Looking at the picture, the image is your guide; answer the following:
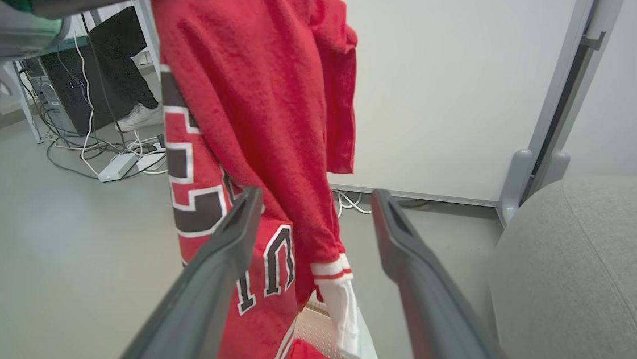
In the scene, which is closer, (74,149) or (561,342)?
(561,342)

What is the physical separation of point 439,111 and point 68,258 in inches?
44.10

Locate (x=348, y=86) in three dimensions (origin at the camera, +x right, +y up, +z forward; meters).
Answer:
(0.017, 0.053, 0.157)

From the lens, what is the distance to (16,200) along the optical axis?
1.087 m

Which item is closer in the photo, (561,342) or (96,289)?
(561,342)

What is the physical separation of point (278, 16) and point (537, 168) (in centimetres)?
79.7

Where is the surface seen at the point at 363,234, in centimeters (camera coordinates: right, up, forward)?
(13.0, -15.8, 80.2)

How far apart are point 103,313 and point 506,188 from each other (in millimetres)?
1056

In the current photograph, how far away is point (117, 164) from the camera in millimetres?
1213

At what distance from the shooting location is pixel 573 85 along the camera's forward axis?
1.856ft

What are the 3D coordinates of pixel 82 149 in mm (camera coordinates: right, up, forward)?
(-1261, 161, 1446)

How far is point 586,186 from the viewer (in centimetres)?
37.1

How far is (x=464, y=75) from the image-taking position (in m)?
0.613

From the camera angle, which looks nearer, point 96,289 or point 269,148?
point 269,148

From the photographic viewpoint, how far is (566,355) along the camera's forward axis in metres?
0.257

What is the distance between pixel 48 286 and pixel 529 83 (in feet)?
4.244

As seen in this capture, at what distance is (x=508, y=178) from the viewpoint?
0.712 metres

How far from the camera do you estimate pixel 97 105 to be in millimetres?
1486

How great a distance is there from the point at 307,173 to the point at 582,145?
2.571 ft

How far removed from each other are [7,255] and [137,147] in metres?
0.672

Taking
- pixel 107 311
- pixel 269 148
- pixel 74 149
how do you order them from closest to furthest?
pixel 269 148, pixel 107 311, pixel 74 149

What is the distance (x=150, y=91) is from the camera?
171.1 centimetres

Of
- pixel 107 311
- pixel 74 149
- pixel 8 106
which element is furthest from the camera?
pixel 8 106
